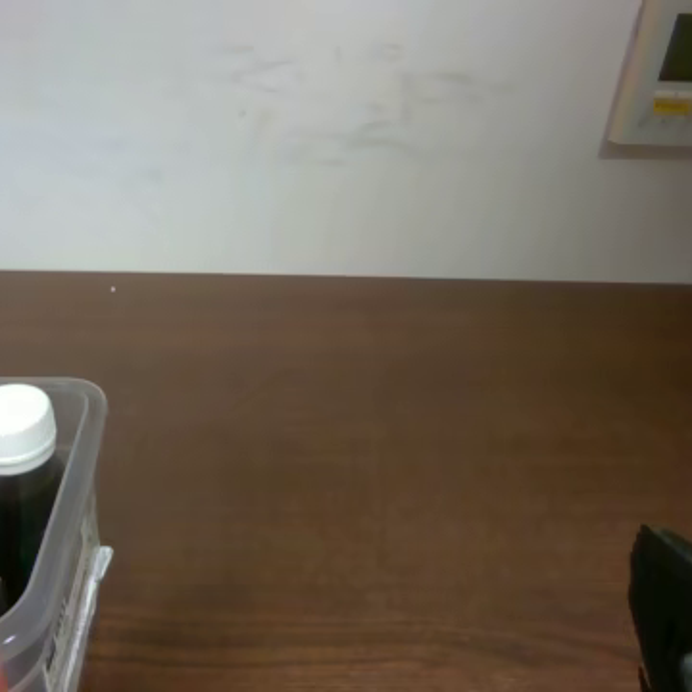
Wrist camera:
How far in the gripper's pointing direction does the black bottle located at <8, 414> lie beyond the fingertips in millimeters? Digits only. 120
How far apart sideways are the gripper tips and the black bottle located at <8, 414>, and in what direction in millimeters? 98 to the left
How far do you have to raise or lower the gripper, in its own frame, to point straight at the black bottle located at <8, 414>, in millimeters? 45 down
